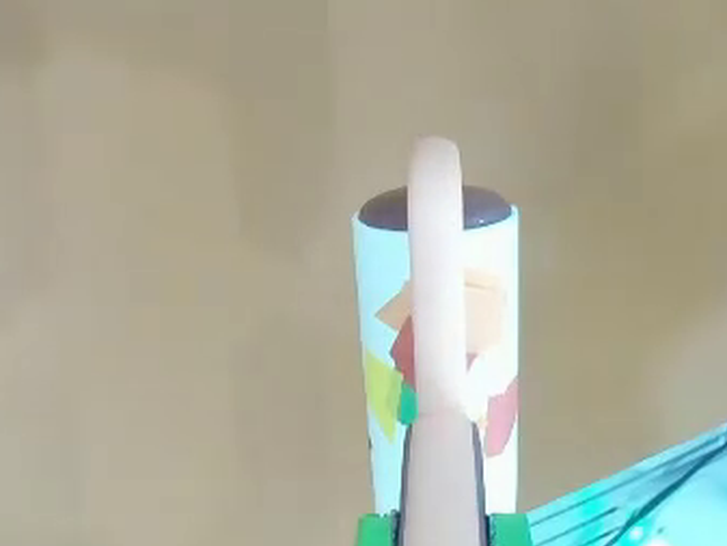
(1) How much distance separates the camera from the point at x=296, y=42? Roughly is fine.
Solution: 310 millimeters
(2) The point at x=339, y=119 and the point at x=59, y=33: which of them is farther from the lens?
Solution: the point at x=339, y=119
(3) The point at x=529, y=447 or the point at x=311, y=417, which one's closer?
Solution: the point at x=311, y=417
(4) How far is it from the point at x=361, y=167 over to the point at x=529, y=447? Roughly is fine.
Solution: 225 millimeters
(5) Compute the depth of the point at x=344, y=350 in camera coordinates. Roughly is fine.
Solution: 373 millimeters
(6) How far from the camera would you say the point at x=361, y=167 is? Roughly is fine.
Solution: 345 millimeters
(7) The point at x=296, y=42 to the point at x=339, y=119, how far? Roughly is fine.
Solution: 40 millimeters
